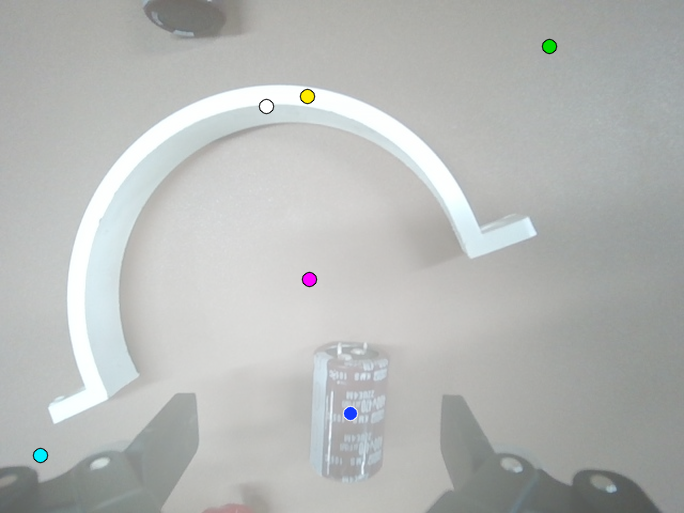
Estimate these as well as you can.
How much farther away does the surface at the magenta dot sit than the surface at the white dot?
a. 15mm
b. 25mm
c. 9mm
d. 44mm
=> b. 25mm
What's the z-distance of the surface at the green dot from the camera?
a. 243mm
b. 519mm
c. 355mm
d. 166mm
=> d. 166mm
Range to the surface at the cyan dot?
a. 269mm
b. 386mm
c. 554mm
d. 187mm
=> d. 187mm
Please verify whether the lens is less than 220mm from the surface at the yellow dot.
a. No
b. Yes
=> b. Yes
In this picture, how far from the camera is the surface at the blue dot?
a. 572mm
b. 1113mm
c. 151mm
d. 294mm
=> c. 151mm
